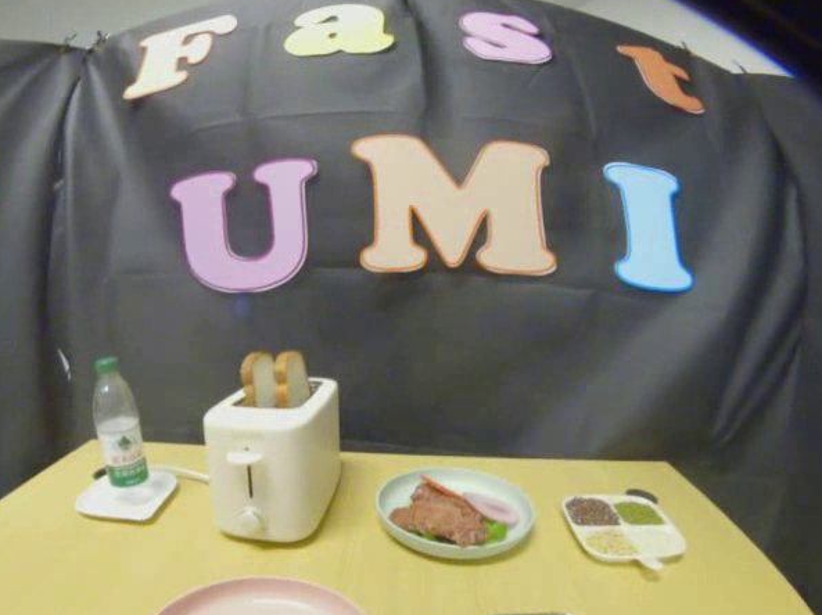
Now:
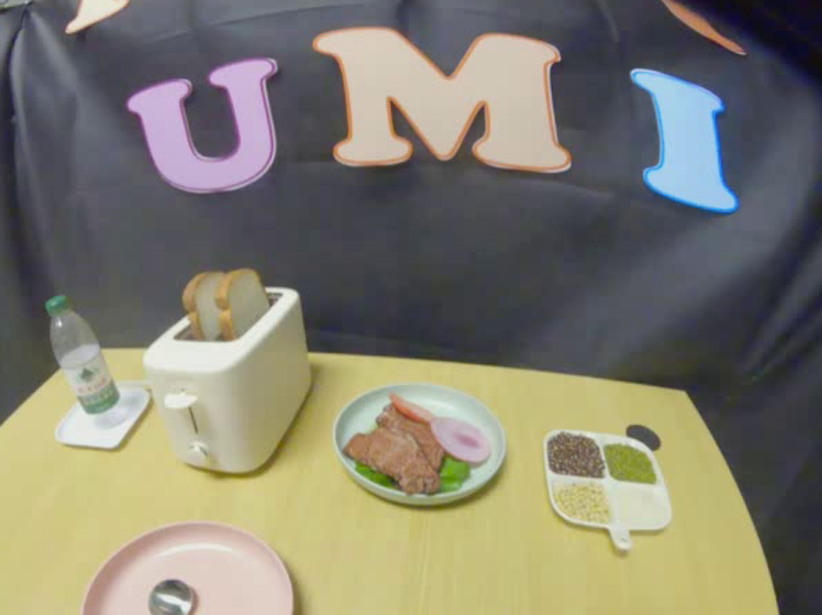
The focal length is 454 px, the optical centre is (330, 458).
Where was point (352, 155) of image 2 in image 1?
[376, 262]
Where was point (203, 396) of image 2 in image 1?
[267, 455]
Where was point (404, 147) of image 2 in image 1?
[420, 255]
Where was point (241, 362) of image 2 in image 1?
[305, 425]
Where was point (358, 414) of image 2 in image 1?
[394, 493]
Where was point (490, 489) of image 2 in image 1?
[527, 543]
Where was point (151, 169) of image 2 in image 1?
[184, 263]
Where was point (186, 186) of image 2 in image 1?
[216, 284]
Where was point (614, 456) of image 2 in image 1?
[624, 509]
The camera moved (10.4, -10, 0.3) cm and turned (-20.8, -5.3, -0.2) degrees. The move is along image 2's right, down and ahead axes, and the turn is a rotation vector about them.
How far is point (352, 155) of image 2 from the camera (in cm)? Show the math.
Match in image 1: (376, 262)
Lens distortion: too large to triangulate
Depth by eye: about 54.4 cm
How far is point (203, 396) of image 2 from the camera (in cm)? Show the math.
Match in image 1: (267, 455)
Lens distortion: too large to triangulate
Depth by eye: about 43.7 cm
